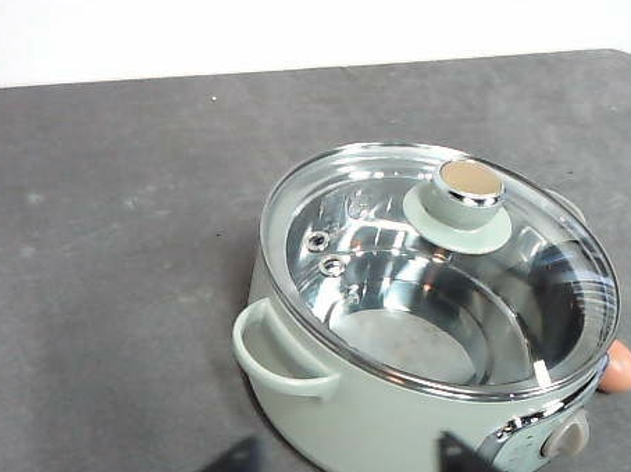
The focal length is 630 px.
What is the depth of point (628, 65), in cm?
102.3
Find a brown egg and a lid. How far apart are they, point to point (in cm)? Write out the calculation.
Brown egg: pixel (621, 374), depth ≈ 51.3 cm
Lid: pixel (476, 306), depth ≈ 51.1 cm
Offset across the image ≈ 13.0 cm
Depth offset = 51.3 - 51.1 = 0.2 cm
Straight-line distance = √(offset across the image² + depth offset²) = √(13.0² + 0.2²) = 13.0 cm
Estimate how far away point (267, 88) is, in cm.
76.8
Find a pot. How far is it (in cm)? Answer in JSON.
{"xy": [432, 292], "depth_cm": 51.8}
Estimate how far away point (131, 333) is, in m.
0.486
